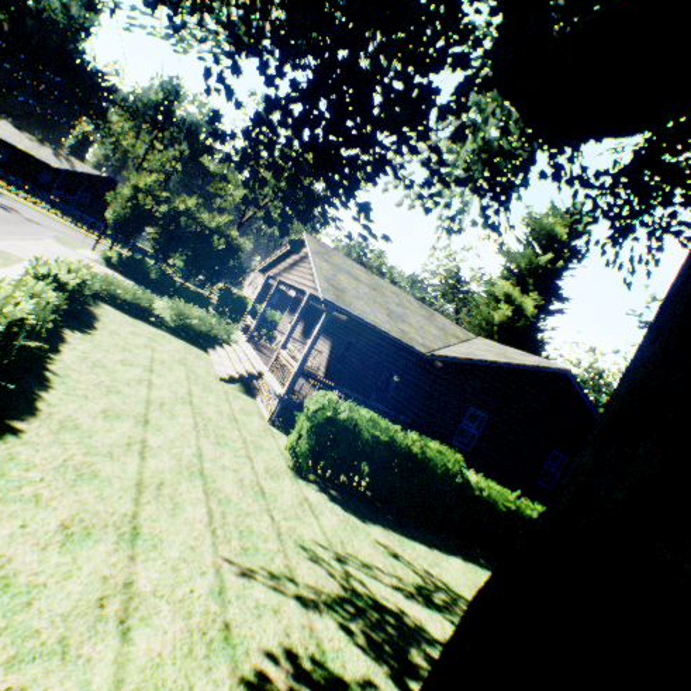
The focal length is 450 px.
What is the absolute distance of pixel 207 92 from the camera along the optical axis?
5.92 m

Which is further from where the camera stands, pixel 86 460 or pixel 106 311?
pixel 106 311

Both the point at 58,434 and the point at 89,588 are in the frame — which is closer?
the point at 89,588

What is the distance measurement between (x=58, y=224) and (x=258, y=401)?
3276cm

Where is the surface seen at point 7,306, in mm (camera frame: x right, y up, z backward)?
(-6192, 739, -7917)

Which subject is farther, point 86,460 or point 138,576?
point 86,460

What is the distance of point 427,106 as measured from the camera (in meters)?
4.52

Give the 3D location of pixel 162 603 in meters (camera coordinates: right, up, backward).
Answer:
(-2.24, -3.11, -5.71)

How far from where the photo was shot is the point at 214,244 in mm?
32745

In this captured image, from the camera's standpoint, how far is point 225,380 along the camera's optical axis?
16994 mm

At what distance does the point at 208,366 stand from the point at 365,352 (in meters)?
7.60

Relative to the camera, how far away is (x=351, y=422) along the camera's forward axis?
12318 mm

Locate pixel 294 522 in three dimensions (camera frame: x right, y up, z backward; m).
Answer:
(-1.06, -3.57, -9.55)

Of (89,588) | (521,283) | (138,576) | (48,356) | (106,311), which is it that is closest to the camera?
(89,588)

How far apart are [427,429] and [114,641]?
13.7 metres

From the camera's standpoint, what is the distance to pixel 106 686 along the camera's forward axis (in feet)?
14.5

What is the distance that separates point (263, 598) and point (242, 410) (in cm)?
854

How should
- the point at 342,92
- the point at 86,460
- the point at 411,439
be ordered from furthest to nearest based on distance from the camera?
the point at 411,439 > the point at 86,460 > the point at 342,92

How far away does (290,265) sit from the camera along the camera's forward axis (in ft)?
68.5

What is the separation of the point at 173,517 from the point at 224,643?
234 centimetres

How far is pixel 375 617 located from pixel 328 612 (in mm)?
1031

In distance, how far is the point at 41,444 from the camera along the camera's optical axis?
7275 mm

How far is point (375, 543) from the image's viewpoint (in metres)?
10.7
